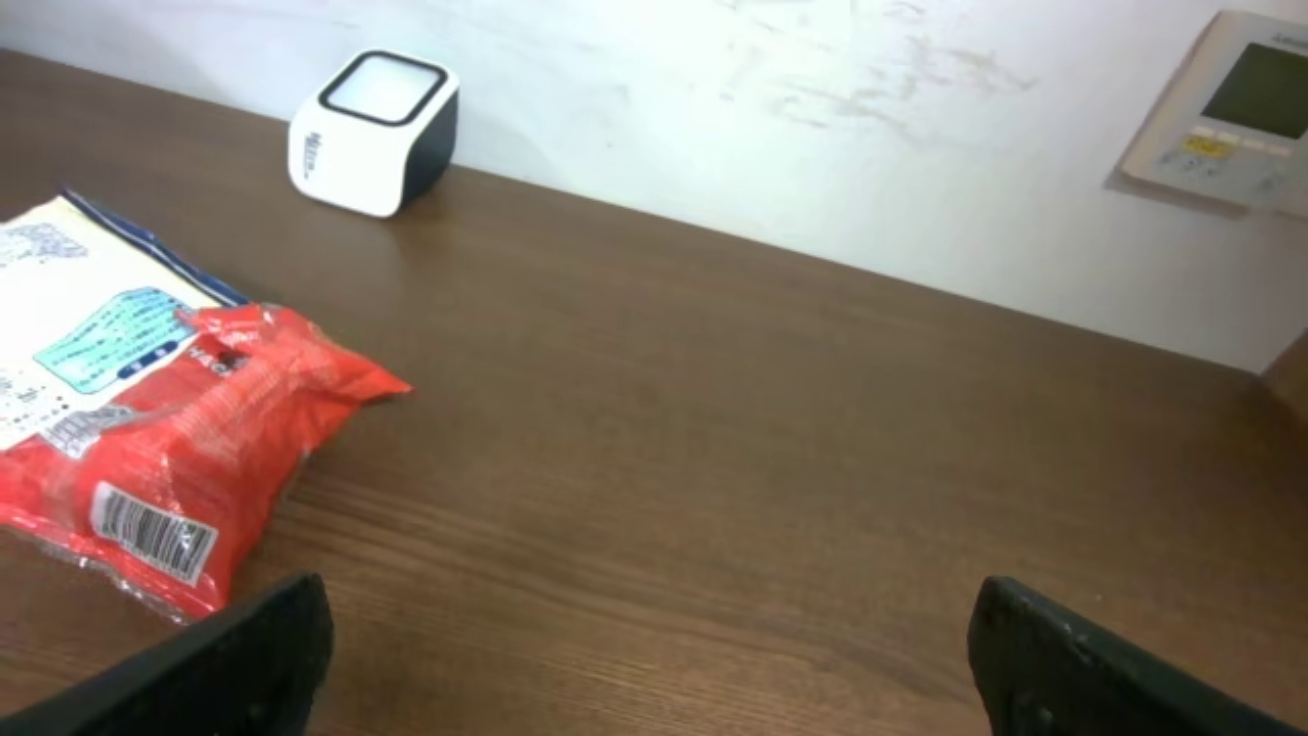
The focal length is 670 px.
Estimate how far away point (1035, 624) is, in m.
0.080
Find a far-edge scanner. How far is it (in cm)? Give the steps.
Position in the image: (372, 129)
Opposite edges: (298, 110), (451, 153)
Span in pixels = √((451 − 298)² + (153 − 110)²) = 159 px
True span ≈ 11.6 cm
Depth = focal length × true span / span in pixels = 670 × 11.6 / 159 = 48.9 cm
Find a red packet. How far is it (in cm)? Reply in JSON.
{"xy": [184, 461], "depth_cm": 22.9}
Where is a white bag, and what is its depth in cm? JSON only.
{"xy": [84, 326], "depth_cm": 29.2}
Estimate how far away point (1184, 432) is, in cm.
51.4
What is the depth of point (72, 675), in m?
0.215
